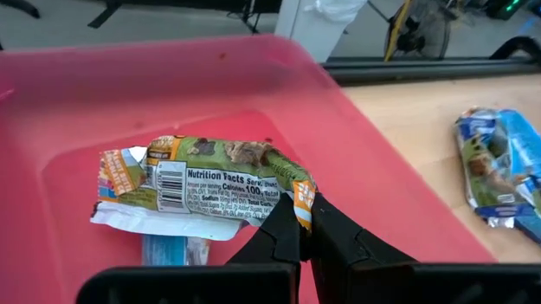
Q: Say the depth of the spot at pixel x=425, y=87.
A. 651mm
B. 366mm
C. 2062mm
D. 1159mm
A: B. 366mm
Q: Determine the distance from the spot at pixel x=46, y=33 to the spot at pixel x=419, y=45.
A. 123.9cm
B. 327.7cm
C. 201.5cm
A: C. 201.5cm
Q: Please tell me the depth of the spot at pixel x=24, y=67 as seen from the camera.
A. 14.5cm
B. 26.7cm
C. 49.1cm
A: A. 14.5cm
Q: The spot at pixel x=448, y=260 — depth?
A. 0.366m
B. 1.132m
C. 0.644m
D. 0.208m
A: D. 0.208m
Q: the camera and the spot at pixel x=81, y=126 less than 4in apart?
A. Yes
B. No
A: B. No
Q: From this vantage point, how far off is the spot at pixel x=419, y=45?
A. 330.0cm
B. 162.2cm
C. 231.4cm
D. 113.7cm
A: B. 162.2cm
